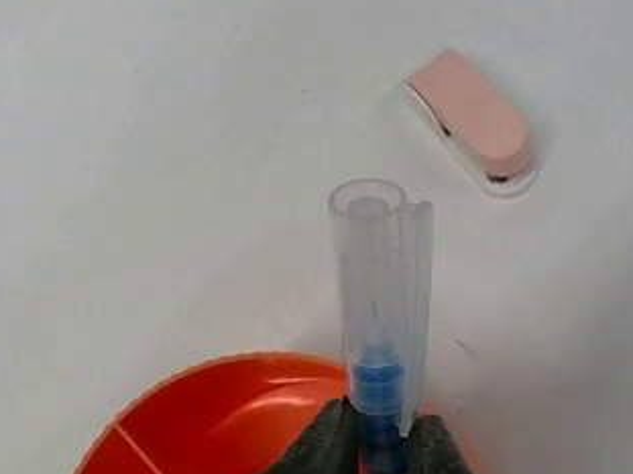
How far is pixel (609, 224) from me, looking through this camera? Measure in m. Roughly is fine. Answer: About 0.33 meters from the camera.
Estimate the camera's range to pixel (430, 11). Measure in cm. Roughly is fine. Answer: Roughly 37 centimeters from the viewpoint.
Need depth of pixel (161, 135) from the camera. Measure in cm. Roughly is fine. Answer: I'd say 40 centimeters.
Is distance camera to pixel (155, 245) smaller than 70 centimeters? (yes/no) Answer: Yes
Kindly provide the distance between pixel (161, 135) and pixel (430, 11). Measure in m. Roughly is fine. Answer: Around 0.14 meters.
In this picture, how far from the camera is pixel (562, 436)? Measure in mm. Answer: It's about 309 millimeters away.
